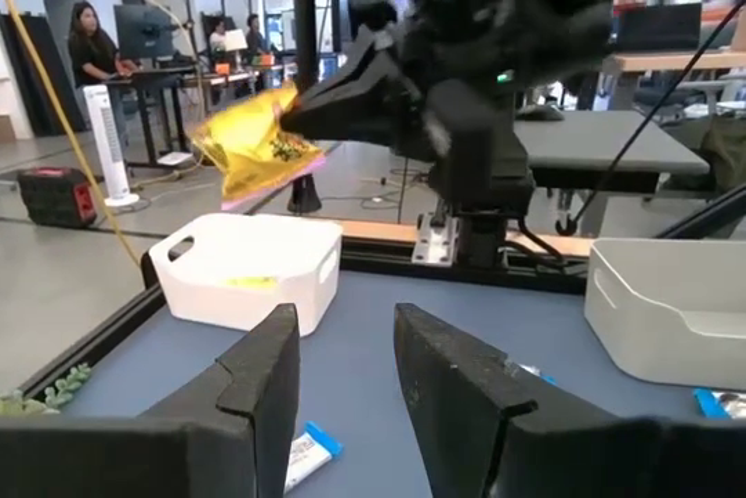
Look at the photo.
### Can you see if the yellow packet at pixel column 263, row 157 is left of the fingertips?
yes

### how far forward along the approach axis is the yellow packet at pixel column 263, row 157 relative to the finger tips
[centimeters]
18.9cm

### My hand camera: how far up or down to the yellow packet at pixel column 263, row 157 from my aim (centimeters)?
1.6cm up

